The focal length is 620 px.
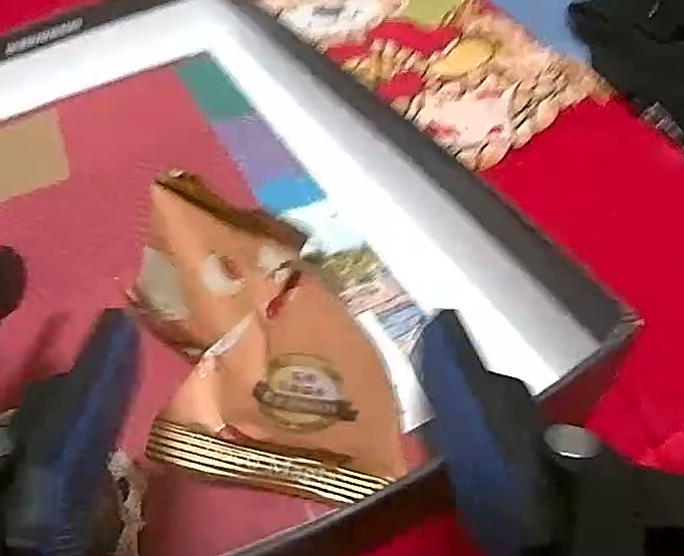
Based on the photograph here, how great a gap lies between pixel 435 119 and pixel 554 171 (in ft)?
0.208

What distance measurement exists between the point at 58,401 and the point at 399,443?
7.5cm

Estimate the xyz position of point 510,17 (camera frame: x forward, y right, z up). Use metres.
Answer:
(0.359, 0.111, 0.161)

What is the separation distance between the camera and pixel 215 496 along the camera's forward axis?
141 mm

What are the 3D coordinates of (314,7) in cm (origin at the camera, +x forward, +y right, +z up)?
(36.7, -1.5, 17.1)

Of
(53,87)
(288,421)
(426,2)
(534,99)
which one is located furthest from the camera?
(426,2)

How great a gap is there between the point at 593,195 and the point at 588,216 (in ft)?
0.039

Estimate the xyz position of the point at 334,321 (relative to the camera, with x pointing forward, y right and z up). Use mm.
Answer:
(145, -2, -10)

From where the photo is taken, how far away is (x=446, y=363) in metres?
0.110

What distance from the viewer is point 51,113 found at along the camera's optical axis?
0.285 m

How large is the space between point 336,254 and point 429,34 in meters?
0.180

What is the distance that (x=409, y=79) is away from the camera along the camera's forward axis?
291mm

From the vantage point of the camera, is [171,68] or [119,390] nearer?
[119,390]

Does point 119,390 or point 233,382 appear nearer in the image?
point 119,390

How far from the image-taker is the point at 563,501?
0.077 m

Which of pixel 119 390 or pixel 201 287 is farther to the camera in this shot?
pixel 201 287

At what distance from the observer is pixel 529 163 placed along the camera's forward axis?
9.04 inches

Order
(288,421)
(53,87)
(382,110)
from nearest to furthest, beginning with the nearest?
(288,421)
(382,110)
(53,87)

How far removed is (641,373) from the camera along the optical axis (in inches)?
6.35

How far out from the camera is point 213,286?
0.477ft

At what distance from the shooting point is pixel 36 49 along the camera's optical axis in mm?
307

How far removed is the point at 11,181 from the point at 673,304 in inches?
10.44

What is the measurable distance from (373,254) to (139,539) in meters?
0.110
